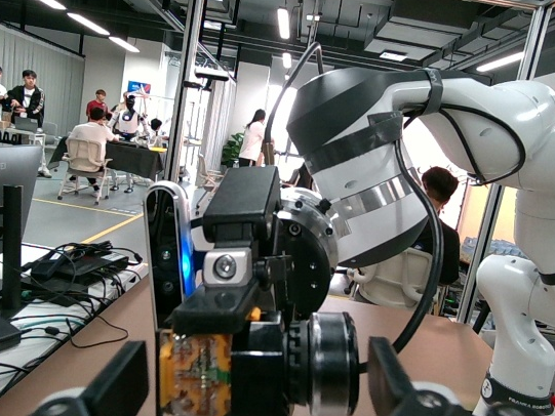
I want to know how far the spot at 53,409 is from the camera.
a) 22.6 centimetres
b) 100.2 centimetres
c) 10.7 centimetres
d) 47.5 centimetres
c)
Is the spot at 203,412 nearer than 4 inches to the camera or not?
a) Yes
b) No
b)
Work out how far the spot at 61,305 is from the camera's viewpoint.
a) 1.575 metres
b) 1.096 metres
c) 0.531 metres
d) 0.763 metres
b)
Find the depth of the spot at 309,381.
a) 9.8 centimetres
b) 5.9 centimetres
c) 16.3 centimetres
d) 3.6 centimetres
c)
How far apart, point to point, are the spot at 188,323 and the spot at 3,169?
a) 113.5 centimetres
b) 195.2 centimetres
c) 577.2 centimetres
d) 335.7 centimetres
a)
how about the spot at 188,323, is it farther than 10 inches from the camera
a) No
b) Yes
a)
